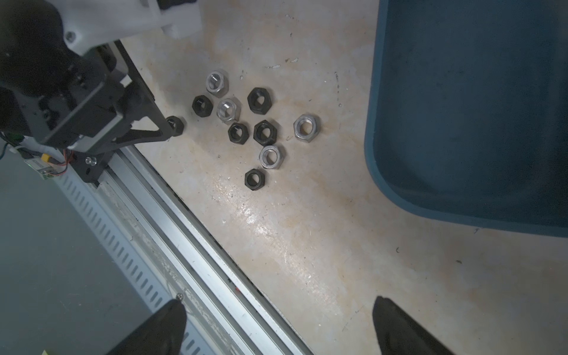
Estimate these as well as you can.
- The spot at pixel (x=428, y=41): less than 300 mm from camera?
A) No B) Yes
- B) Yes
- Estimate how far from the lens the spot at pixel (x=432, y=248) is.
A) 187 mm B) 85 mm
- A) 187 mm
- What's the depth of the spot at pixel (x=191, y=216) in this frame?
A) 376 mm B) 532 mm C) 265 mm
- C) 265 mm
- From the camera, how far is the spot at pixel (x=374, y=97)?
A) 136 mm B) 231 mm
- A) 136 mm
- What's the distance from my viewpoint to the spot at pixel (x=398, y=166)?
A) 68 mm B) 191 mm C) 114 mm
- B) 191 mm
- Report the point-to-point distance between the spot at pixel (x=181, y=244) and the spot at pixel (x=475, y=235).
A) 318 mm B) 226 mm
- A) 318 mm
